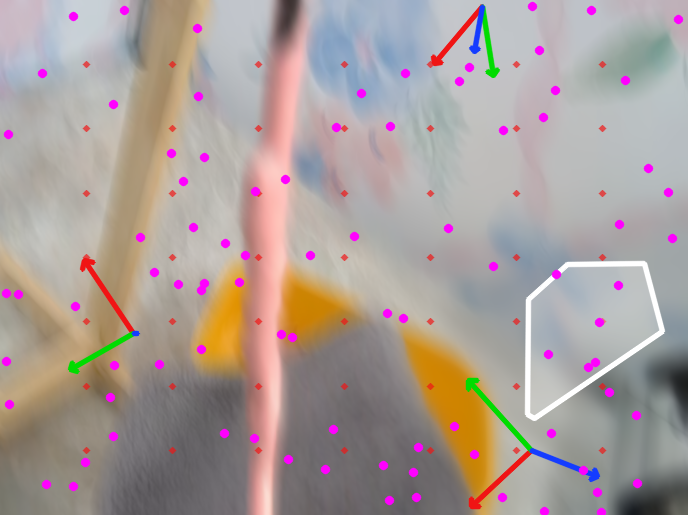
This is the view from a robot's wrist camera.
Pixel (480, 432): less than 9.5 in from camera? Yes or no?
No
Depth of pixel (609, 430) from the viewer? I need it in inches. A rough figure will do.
27
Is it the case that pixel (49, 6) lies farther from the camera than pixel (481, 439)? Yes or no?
Yes
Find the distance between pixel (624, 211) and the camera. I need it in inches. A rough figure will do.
27
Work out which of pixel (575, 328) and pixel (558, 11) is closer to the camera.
pixel (558, 11)
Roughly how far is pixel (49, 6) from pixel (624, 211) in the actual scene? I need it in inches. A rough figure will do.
26
